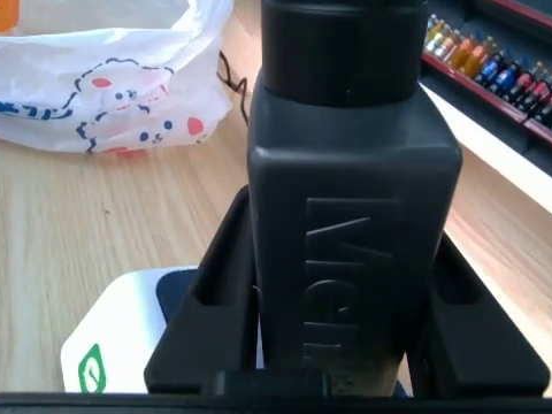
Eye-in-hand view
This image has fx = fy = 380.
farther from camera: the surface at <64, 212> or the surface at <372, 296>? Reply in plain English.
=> Depth comparison of the surface at <64, 212> and the surface at <372, 296>: the farther is the surface at <64, 212>.
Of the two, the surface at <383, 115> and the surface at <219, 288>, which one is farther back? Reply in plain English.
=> As for the surface at <383, 115> and the surface at <219, 288>, the farther away is the surface at <219, 288>.
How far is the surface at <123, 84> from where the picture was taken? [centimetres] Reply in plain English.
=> The distance from the camera to the surface at <123, 84> comes out to 25.8 centimetres.
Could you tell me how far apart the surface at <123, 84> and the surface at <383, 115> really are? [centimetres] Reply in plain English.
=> The direct distance between the surface at <123, 84> and the surface at <383, 115> works out to 23.7 centimetres.
